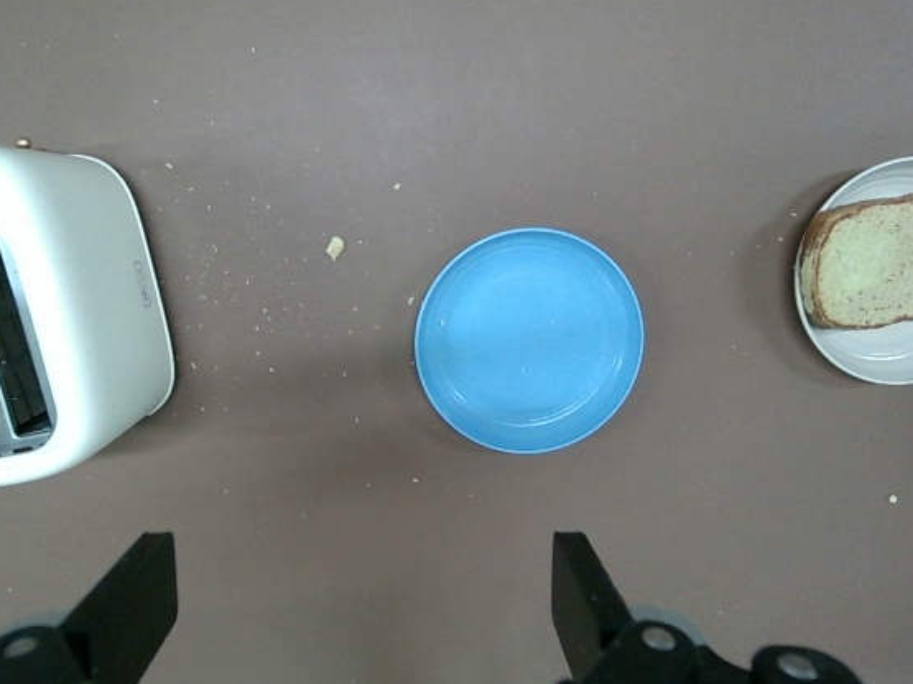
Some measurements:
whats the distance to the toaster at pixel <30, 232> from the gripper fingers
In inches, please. 13.3
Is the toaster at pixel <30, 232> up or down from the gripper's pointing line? up
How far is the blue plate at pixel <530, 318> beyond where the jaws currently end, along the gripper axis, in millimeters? 402
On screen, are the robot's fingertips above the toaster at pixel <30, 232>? no
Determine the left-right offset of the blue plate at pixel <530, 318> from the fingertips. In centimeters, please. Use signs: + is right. +11.9
